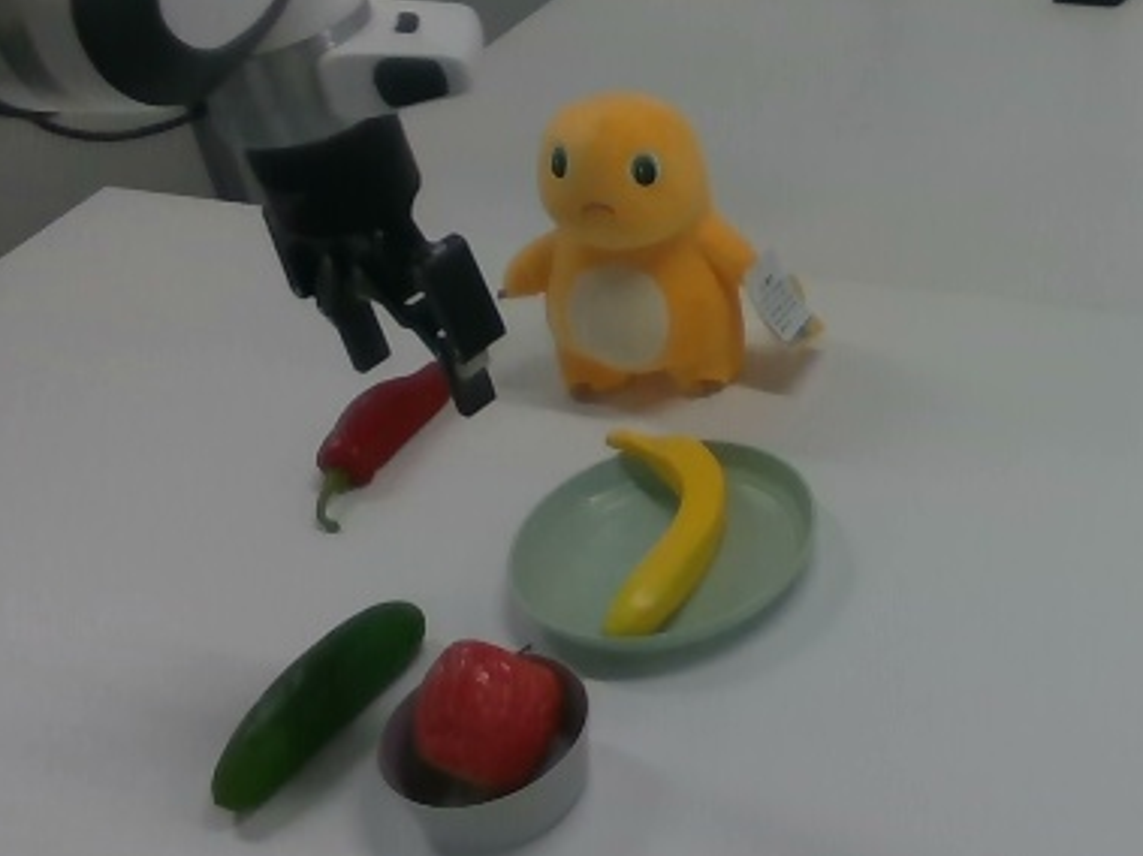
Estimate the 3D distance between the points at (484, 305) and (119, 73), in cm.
22.5
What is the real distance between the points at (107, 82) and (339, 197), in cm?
15.4
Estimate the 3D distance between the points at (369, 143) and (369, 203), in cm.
3.0
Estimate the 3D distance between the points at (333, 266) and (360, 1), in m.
0.145
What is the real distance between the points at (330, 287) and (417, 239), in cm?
7.4
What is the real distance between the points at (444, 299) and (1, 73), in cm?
22.5
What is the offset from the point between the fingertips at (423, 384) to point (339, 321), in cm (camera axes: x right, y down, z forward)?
-4.6, -3.4, 0.2
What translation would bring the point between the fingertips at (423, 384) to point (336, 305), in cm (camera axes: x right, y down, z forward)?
-4.4, -4.2, -1.0
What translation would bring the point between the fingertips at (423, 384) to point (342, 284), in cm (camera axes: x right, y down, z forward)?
-3.9, -5.3, -1.8
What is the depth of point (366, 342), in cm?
100.3
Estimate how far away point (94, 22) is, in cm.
72.2
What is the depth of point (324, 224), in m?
0.885
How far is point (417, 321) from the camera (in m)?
0.917
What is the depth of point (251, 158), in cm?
88.2
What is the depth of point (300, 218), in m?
0.886
